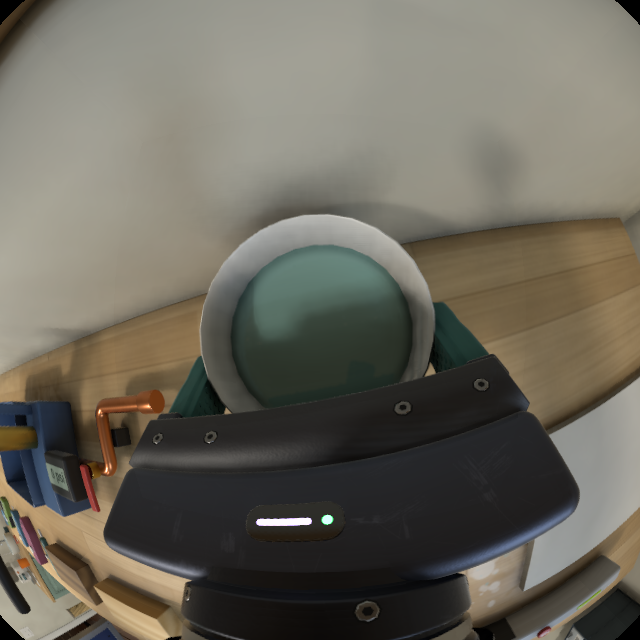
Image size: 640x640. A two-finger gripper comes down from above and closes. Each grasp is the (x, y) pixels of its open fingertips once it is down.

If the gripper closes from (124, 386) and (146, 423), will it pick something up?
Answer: Yes

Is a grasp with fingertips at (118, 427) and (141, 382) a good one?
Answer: No

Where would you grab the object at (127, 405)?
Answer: [[113, 384], [146, 429]]

